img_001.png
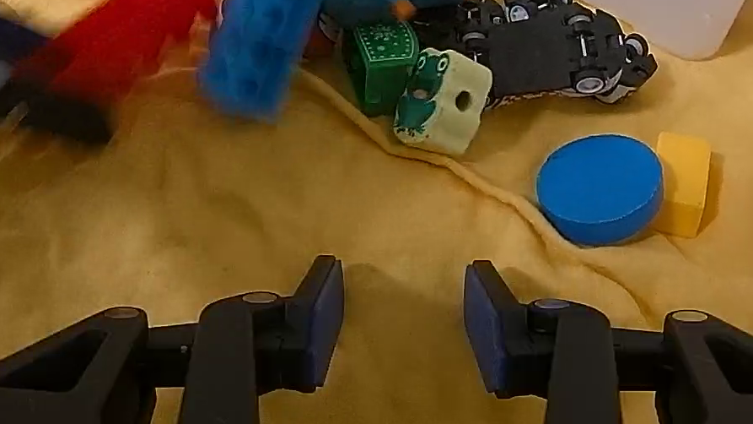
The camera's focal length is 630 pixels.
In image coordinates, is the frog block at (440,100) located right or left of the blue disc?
left
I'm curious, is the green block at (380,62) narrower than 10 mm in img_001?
no
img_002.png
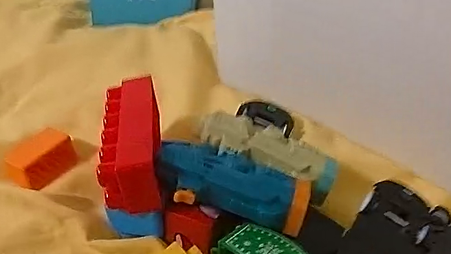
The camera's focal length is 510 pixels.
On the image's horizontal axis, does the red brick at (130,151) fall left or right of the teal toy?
left
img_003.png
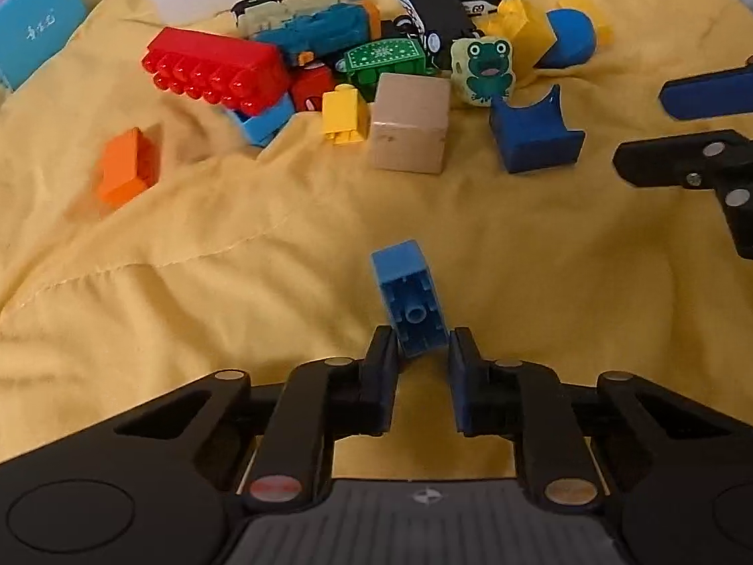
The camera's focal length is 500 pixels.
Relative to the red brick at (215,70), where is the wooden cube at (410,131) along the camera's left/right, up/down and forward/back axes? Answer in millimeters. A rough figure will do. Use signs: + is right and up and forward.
[75, -26, 3]
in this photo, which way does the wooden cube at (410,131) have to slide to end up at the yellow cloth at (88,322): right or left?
left
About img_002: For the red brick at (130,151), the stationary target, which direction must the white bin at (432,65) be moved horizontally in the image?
left
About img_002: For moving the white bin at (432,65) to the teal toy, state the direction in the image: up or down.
down
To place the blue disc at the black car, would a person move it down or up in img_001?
up
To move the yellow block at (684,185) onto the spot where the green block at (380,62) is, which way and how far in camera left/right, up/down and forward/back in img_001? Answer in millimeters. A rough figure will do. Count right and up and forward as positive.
[-90, 36, 12]
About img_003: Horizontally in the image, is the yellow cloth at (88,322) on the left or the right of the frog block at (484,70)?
left
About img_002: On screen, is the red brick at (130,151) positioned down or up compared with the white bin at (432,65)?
down
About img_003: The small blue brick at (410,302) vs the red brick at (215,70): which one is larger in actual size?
red brick
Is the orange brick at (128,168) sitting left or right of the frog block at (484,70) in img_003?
left
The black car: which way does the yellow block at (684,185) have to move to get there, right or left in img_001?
left
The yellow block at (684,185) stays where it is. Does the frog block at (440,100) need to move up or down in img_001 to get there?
down
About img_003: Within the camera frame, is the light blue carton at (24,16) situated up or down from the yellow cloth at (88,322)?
up
